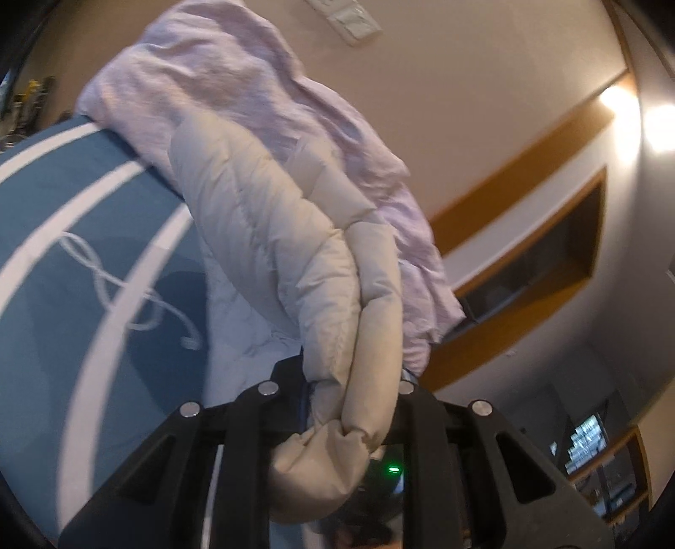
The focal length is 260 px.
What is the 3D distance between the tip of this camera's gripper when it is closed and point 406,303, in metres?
0.557

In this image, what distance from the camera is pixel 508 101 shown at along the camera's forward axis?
49.1 cm

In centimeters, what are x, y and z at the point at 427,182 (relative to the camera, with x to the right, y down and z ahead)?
(24.3, -24.9, 63.4)

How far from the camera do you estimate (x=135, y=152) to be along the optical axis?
312mm

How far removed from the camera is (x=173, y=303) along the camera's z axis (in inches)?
10.34

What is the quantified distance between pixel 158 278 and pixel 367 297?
283mm

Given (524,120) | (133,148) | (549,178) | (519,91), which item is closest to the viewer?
(133,148)

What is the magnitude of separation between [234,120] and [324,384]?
1.487 ft

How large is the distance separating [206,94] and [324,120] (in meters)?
0.221

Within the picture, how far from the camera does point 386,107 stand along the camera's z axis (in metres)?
0.498

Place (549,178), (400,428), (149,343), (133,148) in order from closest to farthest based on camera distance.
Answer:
(400,428), (149,343), (133,148), (549,178)

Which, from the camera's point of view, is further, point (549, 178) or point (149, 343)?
point (549, 178)

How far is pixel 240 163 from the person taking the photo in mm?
94

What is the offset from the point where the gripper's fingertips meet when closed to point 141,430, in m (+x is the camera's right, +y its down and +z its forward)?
(-0.166, 0.097, 0.015)

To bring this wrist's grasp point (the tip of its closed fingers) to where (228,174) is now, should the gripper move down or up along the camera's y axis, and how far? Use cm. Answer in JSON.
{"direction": "up", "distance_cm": 7.5}

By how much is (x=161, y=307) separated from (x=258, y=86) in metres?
0.376

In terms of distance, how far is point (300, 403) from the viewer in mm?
72

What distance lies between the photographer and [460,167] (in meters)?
0.617

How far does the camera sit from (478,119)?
529mm

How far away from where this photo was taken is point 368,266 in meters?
0.090

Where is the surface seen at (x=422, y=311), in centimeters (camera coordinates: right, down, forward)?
(23.8, 10.0, 68.9)

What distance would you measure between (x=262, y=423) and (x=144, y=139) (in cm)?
45.5

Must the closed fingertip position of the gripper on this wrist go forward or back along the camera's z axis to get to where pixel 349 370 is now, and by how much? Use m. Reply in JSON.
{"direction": "back", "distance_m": 0.056}

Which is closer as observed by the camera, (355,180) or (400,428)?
(400,428)

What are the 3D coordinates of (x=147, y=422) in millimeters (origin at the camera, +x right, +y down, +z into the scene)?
(-165, 128, 155)

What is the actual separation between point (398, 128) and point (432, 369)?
1.715 meters

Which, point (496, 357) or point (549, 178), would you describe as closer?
point (549, 178)
